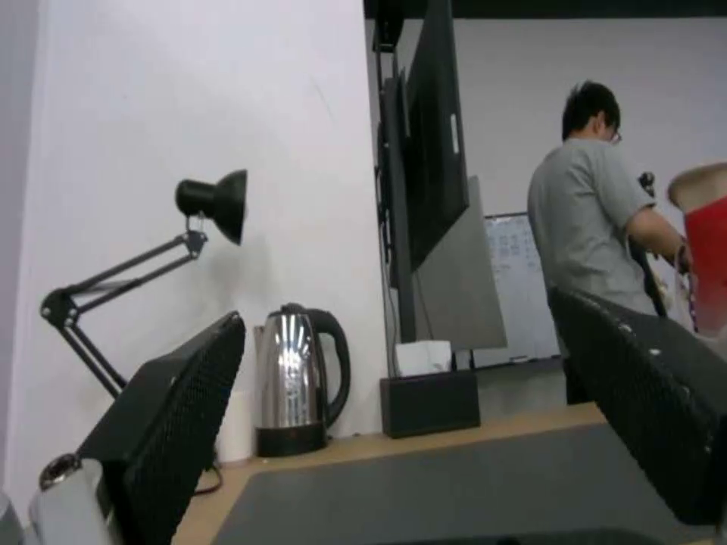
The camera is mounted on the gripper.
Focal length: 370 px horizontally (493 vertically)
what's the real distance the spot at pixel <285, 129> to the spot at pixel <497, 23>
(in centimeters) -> 287
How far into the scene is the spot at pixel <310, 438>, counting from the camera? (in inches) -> 28
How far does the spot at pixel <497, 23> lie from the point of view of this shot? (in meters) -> 3.13
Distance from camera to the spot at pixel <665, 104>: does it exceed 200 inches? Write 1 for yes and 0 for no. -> 0
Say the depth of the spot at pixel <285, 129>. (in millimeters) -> 947
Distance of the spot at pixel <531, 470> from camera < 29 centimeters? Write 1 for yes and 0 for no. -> 0
